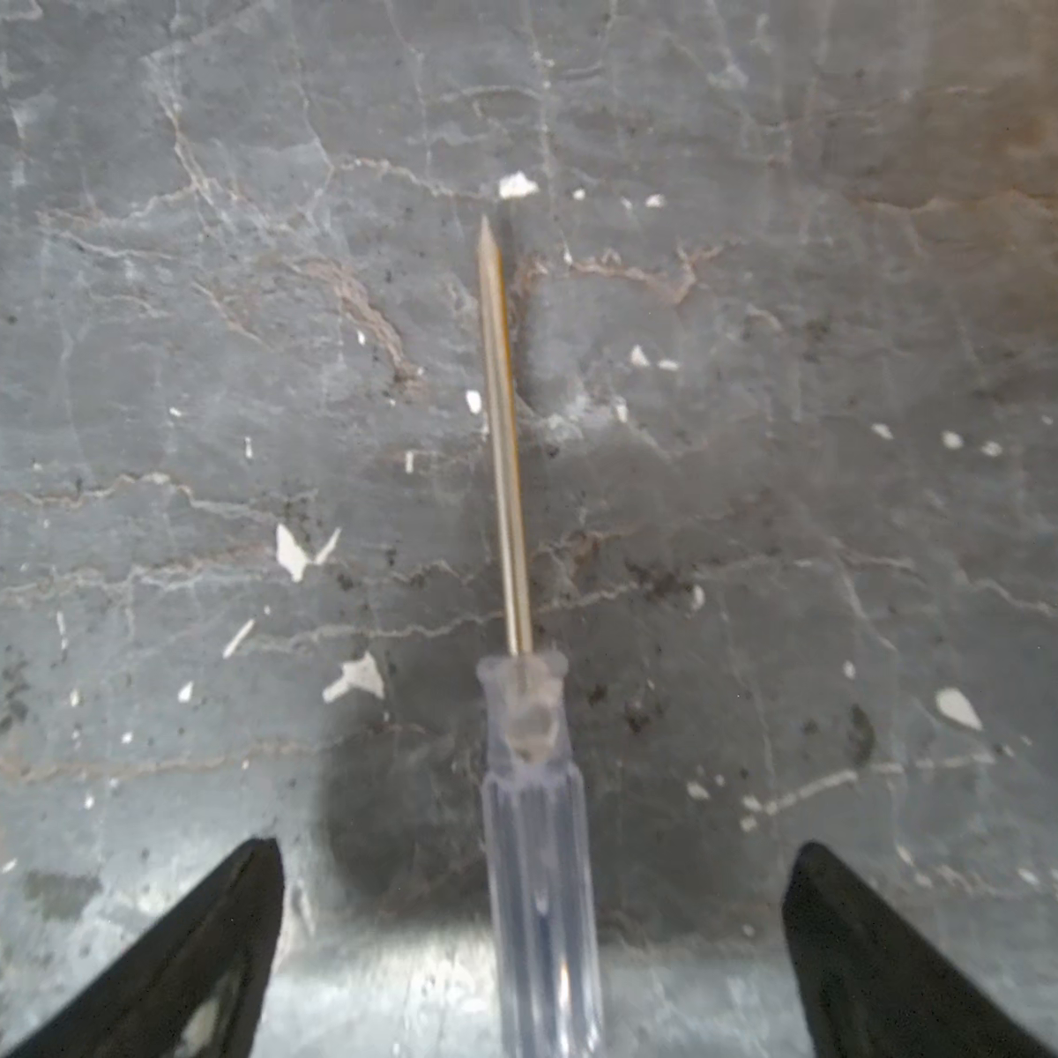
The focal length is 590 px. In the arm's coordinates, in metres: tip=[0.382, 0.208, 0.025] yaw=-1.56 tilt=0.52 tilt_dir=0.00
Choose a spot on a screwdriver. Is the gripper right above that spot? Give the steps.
Screwdriver: at (533, 780)
Going straight down, the gripper lands at: (539, 828)
Offset right in the picture: about -0.001 m
Offset up in the picture: about 0.008 m
Picture right, in the arm's axes = (cos(yaw), sin(yaw)) = (cos(-1.56), sin(-1.56)) = (0.011, -1.000)
Picture up, in the arm's axes = (-sin(yaw), cos(yaw)) = (1.000, 0.011)
Move = offset right * picture right + offset up * picture up = -0.001 * (0.011, -1.000) + 0.008 * (1.000, 0.011) = (0.008, 0.001) m
Target = tip + move = (0.382, 0.208) + (0.008, 0.001) = (0.390, 0.209) m
Distance to move = sqrt(0.008^2 + 0.001^2) = 0.008 m
Lined up (within 0.02 m)? 0.008 < 0.02, so yes
